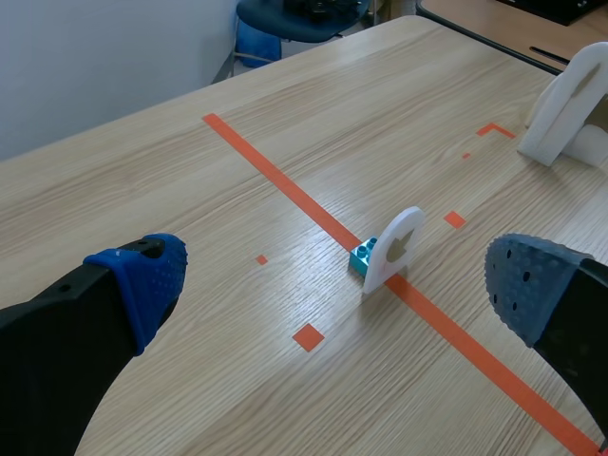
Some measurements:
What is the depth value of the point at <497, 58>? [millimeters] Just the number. 656
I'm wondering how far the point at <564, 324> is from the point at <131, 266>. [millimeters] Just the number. 99
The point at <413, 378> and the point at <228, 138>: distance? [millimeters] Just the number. 350
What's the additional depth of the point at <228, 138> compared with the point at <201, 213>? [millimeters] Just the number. 80
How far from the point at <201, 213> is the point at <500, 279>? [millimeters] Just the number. 338
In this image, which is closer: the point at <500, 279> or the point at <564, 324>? point at <564, 324>
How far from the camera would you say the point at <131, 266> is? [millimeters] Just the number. 86
